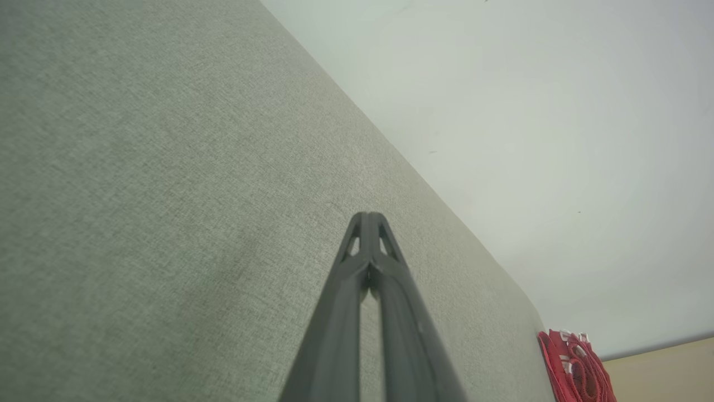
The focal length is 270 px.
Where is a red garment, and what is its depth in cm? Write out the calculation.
Pixel: (578, 376)
Edges: (549, 375), (599, 360)
Apparent size = sqrt((599 - 549)**2 + (375 - 360)**2) = 52 px
Physical size ~ 9.1 cm
Distance from the camera = focal length * physical size / apparent size = 270 * 9.1 / 52 = 47.2 cm
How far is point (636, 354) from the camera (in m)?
1.010
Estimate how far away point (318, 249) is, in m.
0.199
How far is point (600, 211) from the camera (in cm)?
68.2
